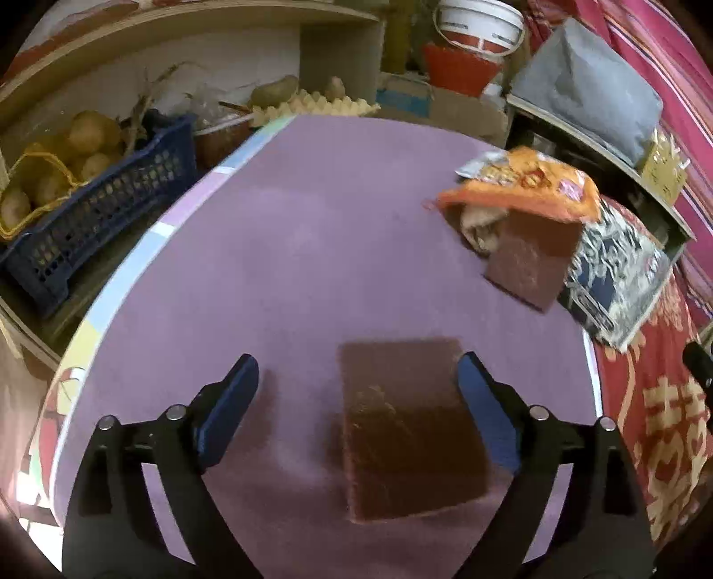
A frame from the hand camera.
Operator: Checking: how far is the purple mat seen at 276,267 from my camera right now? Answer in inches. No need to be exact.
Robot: 7
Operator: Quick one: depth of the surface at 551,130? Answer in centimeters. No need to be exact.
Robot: 59
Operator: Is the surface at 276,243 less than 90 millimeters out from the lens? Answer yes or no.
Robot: no
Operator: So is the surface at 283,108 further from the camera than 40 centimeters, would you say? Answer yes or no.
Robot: yes
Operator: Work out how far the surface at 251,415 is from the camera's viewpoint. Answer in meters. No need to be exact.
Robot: 0.11
